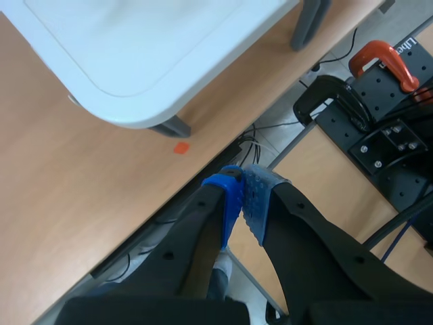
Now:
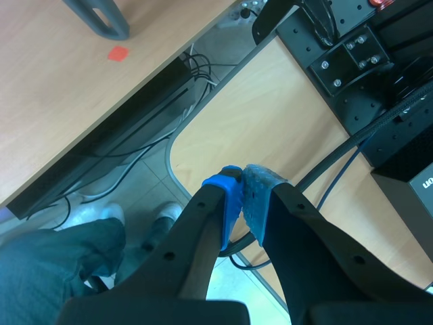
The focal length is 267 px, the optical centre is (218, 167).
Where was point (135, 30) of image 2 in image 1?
[195, 129]
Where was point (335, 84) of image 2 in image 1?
[376, 165]
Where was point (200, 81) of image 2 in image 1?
[245, 143]
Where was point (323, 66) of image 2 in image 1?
[362, 150]
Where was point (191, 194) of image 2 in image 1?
[245, 267]
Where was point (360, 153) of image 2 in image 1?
[410, 227]
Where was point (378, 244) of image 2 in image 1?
out of view
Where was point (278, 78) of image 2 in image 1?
[320, 161]
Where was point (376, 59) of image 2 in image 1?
[414, 146]
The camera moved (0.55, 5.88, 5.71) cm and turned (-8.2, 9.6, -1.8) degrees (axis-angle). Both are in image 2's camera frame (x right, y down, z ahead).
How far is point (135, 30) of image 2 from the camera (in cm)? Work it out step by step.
Same point in image 1: (195, 129)
Lens distortion: small
Corrected for the turn = (195, 129) rotated by (8.2, -9.6, 1.8) degrees = (149, 86)
Parallax in y = 86 - 30 = 56 px
Pixels from centre = 86 - 167 = -81 px
Depth = (focal length * move down - pixels from centre * move ahead) / parallax = (267 * 5.88 - (-81) * 5.71) / 56 = (1569.96 - (-462.51)) / 56 = 2032.47 / 56 = 36.3 cm
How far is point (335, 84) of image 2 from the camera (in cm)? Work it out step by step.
Same point in image 1: (376, 165)
Lens distortion: small
Corrected for the turn = (376, 165) rotated by (8.2, -9.6, 1.8) degrees = (322, 132)
Parallax in y = 132 - 84 = 48 px
Pixels from centre = 132 - 167 = -35 px
Depth = (focal length * move down - pixels from centre * move ahead) / parallax = (267 * 5.88 - (-35) * 5.71) / 48 = (1569.96 - (-199.85)) / 48 = 1769.81 / 48 = 36.9 cm
